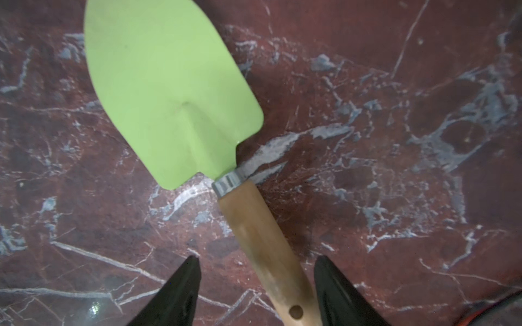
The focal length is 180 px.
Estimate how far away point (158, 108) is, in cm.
10.0
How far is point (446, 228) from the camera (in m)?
0.111
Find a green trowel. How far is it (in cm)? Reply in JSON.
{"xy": [178, 101], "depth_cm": 9.9}
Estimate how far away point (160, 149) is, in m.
0.105
